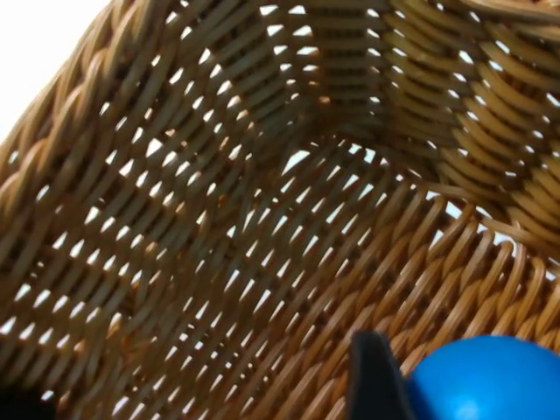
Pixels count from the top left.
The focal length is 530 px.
| viewer distance to the spot at (33, 87) | 30.6 cm |
| viewer distance to the spot at (375, 255) | 20.1 cm |
| viewer distance to the spot at (359, 362) | 10.0 cm |
| viewer distance to the spot at (383, 397) | 8.8 cm |
| viewer distance to the spot at (88, 17) | 30.8 cm |
| viewer distance to the spot at (18, 62) | 31.1 cm |
| distance camera to the spot at (40, 77) | 30.8 cm |
| the spot at (40, 77)–the spot at (375, 255) distance | 22.4 cm |
